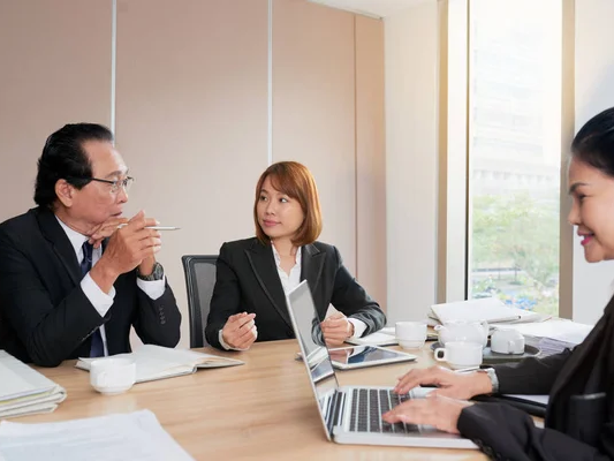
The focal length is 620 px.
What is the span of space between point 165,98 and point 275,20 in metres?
1.09

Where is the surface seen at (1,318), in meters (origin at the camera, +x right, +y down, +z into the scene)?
(-0.97, 0.28, 1.96)

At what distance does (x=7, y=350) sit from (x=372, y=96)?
3714 mm

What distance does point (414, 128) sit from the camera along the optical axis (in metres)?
4.86

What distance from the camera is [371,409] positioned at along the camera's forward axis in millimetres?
1228

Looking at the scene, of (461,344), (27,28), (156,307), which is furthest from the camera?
(27,28)

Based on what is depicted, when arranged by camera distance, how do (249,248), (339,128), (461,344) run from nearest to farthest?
(461,344)
(249,248)
(339,128)

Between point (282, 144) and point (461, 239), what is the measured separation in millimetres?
1535

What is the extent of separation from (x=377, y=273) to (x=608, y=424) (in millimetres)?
4092

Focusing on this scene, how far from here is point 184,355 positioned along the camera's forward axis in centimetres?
169

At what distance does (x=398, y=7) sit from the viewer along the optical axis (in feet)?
16.0

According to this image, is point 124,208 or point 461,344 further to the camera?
point 124,208

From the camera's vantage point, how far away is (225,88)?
4.21 metres

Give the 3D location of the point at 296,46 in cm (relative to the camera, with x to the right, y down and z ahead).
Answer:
(-8, -135, 457)

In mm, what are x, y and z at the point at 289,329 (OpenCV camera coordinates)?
(-65, 372, 2355)

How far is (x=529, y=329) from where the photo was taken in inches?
85.6

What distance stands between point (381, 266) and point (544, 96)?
1772 millimetres

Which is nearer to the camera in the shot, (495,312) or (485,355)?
(485,355)

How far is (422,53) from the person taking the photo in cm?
479

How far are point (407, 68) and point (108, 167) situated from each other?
337 cm

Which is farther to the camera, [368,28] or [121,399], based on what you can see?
[368,28]

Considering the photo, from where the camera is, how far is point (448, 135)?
4664 mm

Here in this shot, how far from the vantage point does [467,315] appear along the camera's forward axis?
7.38 feet
